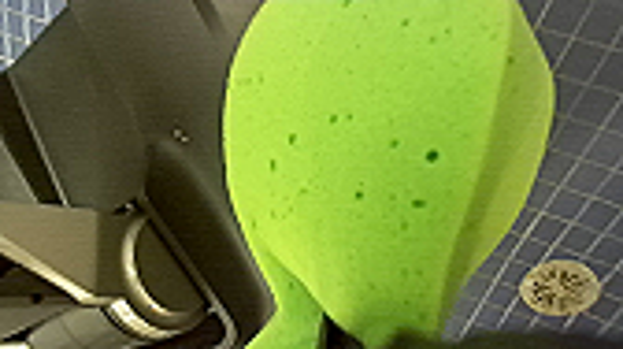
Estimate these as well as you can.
Relative to the camera, is the surface at x=532, y=284 farther off than the surface at x=142, y=90?
yes
0.2m — is the surface at x=587, y=139 closer than that to the camera?
no
Work out how far the surface at x=550, y=272 is from the camera's viewpoint.
The surface at x=550, y=272 lies at roughly 0.599m from the camera.
quick check: the surface at x=572, y=168 or the surface at x=528, y=317 closer to cam?
In the comparison between the surface at x=572, y=168 and the surface at x=528, y=317, the closer to the camera is the surface at x=572, y=168.
At what distance from the camera does the surface at x=24, y=198 appear?
From the look of it, the surface at x=24, y=198 is 0.407m from the camera.
Measure the straight-line distance from the surface at x=142, y=90 to the surface at x=532, y=284.
From the surface at x=142, y=90 to the surface at x=532, y=284 it is 0.726m.
